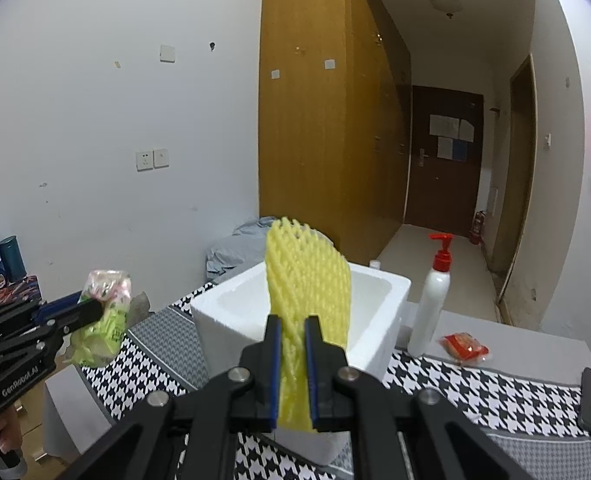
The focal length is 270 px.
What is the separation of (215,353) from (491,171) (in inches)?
150.91

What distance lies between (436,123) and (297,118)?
2676 millimetres

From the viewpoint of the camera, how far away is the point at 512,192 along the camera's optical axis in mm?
1936

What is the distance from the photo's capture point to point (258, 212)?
5.871 ft

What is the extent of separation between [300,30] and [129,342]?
170.5cm

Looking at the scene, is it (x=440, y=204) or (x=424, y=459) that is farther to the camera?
(x=440, y=204)

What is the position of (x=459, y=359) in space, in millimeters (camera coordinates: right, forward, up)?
(269, 341, -190)

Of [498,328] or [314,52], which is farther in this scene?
[314,52]

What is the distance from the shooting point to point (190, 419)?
59 millimetres

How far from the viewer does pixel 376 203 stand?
85.06 inches

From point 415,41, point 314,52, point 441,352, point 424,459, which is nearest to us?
point 424,459

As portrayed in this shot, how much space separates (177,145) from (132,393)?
1.144 m

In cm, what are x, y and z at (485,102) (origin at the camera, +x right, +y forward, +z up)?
(255.1, 254.3, 189.9)

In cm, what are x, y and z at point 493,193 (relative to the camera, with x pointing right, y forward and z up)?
(244.4, 259.4, 61.4)

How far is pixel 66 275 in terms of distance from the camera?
2.510ft

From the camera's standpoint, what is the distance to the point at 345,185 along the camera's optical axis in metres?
1.474

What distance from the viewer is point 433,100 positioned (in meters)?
2.956

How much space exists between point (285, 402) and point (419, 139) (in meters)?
3.905

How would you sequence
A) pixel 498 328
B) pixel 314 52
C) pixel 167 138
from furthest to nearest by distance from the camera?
pixel 314 52 → pixel 167 138 → pixel 498 328

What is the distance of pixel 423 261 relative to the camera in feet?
8.280

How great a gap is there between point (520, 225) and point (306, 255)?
9.166 ft

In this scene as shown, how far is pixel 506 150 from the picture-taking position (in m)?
2.036

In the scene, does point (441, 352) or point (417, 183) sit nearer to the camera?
point (441, 352)
